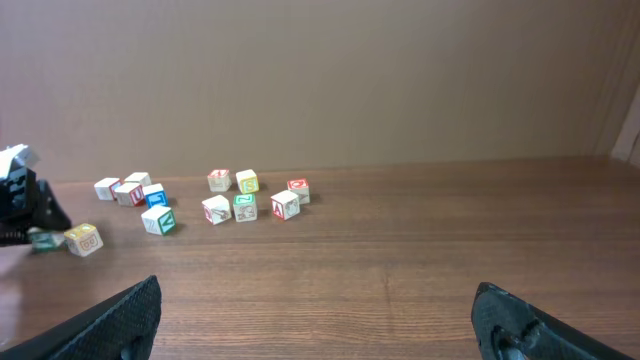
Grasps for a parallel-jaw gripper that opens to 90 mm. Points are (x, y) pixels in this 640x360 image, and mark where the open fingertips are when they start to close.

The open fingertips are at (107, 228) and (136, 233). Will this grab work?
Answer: No

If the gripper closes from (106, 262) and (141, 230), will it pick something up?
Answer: No

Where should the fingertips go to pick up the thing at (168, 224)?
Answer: [[158, 235], [176, 219]]

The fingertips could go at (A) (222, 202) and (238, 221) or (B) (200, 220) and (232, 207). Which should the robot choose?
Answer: B

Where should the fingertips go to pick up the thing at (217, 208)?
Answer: [[202, 229], [231, 202]]

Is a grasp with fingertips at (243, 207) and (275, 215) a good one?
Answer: No

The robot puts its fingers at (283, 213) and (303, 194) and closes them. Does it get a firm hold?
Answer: No

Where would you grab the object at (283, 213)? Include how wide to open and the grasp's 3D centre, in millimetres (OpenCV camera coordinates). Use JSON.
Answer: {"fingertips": [[274, 216], [313, 192]], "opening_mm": 88, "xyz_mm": [-34, 38, 500]}

